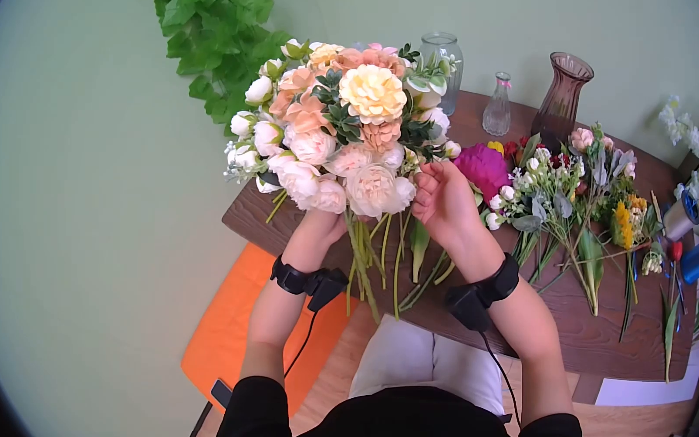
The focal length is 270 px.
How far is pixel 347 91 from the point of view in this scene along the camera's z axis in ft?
0.514

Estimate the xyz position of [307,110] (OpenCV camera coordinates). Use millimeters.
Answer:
(-32, -78, 182)

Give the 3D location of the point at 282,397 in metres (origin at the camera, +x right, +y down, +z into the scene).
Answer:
(-0.089, 0.236, 0.285)

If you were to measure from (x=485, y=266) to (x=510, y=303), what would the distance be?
0.060 meters

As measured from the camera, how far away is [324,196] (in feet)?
0.731

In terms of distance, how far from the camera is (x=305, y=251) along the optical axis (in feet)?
1.036

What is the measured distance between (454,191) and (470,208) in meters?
0.025

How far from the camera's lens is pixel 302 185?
197 millimetres

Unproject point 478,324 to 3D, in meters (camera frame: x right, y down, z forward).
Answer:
(0.151, 0.131, 0.277)

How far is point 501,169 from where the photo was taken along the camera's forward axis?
0.398 m

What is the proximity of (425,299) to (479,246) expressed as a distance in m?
0.176

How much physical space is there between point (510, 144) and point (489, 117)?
84mm

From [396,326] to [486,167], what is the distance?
39.2 cm

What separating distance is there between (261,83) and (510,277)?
0.324 m

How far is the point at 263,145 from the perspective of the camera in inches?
8.68

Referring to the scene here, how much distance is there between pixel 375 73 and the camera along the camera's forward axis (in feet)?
0.503

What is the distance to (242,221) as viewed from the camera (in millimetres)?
575

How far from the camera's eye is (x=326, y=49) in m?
0.226
